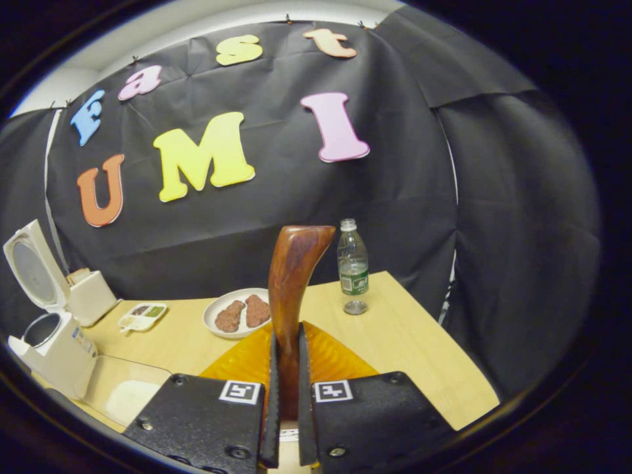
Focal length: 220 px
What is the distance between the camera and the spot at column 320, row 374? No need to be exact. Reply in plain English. The scene depth at the spot at column 320, row 374 is 8 cm.
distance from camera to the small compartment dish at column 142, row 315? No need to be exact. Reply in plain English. From the viewpoint of this photo, the small compartment dish at column 142, row 315 is 42 cm away.
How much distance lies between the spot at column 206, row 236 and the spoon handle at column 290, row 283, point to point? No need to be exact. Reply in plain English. The real-world distance between the spot at column 206, row 236 and the spoon handle at column 290, row 283 is approximately 61 cm.
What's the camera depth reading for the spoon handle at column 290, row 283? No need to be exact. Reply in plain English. The photo places the spoon handle at column 290, row 283 at a depth of 11 cm.
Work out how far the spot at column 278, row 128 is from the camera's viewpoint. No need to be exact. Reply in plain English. Relative to the camera, the spot at column 278, row 128 sits at a depth of 58 cm.
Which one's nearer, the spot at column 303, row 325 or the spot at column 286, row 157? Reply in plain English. Checking the spot at column 303, row 325 against the spot at column 286, row 157, the one with less depth is the spot at column 303, row 325.
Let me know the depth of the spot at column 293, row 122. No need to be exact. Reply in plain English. The distance from the camera to the spot at column 293, row 122 comes out to 58 cm.
